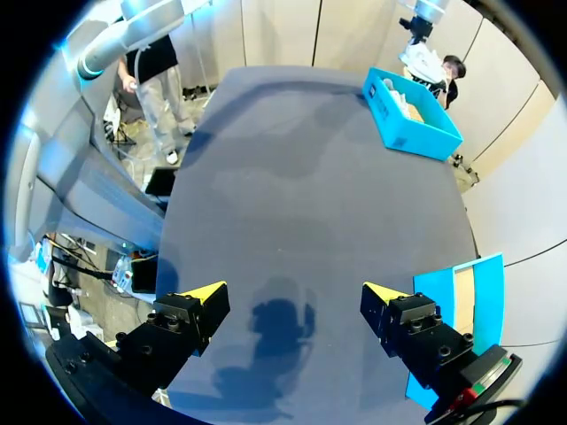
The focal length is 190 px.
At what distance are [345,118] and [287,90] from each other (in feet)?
0.875

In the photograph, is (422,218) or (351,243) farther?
(422,218)

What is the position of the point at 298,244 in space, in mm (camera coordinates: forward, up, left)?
(409, -60, -6)

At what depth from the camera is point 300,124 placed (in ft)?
1.792

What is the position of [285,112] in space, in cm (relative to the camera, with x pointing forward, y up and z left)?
(56.8, 36.3, 3.4)

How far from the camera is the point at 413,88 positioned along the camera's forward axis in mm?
581

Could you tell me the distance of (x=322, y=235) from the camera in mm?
419

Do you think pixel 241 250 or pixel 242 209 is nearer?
pixel 241 250

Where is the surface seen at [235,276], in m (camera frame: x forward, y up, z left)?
(0.376, -0.128, 0.131)

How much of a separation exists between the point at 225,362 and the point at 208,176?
0.469 metres

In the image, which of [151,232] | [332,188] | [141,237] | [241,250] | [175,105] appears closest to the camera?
[241,250]

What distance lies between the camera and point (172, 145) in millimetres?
1271

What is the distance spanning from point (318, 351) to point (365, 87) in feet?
3.048

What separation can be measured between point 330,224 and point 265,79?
70.9 centimetres

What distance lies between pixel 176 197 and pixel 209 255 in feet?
0.641

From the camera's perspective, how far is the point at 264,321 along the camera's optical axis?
1.131 ft

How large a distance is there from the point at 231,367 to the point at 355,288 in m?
0.338

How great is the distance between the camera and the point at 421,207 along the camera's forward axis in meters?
0.465

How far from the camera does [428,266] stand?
40.3 centimetres

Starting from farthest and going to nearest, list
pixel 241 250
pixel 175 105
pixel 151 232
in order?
pixel 175 105 → pixel 151 232 → pixel 241 250

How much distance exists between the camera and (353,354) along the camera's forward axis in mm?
322

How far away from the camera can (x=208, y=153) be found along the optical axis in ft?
1.605
